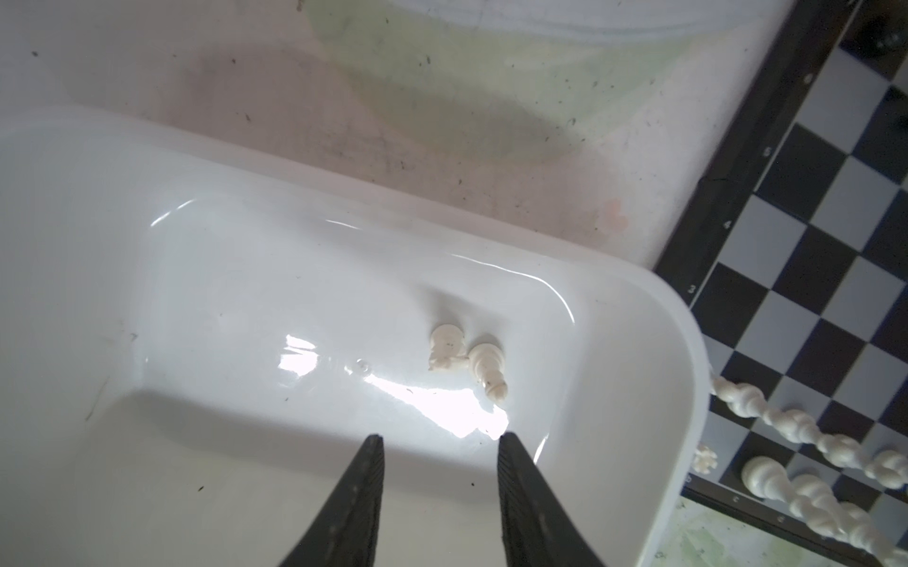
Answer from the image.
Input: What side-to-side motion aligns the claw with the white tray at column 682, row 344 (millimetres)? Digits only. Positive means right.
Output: +80
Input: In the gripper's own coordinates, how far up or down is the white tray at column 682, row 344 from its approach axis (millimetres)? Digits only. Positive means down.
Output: -21
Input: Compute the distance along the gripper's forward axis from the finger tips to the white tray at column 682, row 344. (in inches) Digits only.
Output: 0.9
